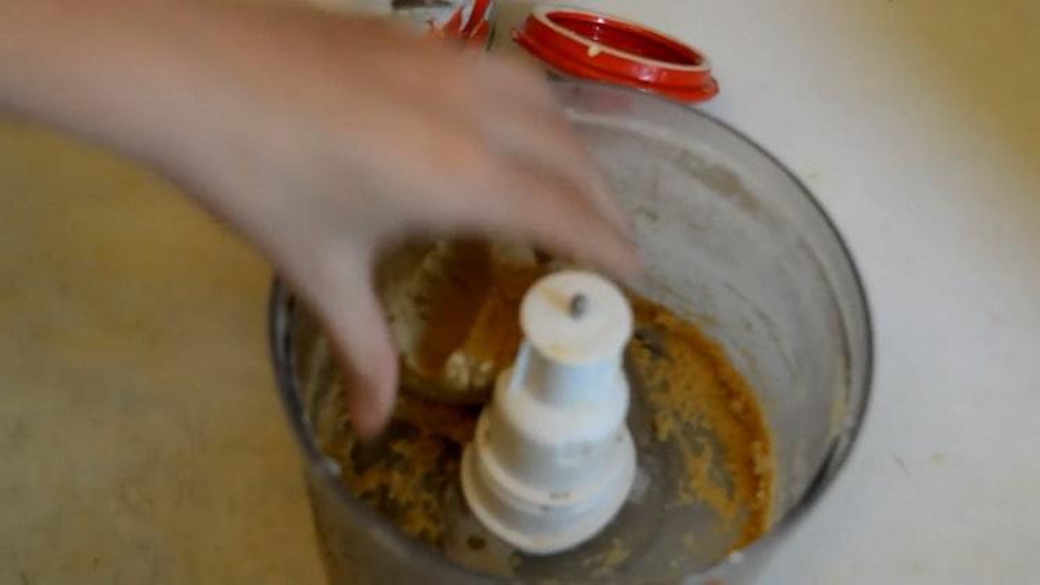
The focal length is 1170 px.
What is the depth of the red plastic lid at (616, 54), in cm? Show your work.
Endpoints: (514, 33), (716, 80)
Physical size ≈ 8.3 cm
Size in pixels = √((716 - 514)² + (80 - 33)²) = 207 px
Depth = focal length × physical size / size in pixels = 1170 × 8.3 / 207 = 46.9 cm
